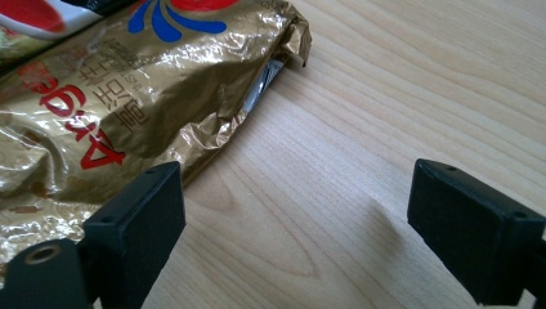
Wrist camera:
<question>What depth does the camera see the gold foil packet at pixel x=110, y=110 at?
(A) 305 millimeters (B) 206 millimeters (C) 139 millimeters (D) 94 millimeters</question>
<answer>D</answer>
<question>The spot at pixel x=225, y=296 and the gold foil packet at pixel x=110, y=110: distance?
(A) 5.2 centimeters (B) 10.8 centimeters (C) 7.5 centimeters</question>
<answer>C</answer>
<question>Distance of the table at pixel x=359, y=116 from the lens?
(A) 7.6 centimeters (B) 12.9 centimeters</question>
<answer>B</answer>
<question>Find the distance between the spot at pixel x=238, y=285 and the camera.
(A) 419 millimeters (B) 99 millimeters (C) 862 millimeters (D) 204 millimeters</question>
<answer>B</answer>
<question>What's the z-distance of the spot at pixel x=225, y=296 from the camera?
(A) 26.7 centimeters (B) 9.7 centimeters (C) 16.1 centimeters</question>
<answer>B</answer>
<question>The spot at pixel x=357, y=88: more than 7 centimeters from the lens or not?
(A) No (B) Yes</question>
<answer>B</answer>
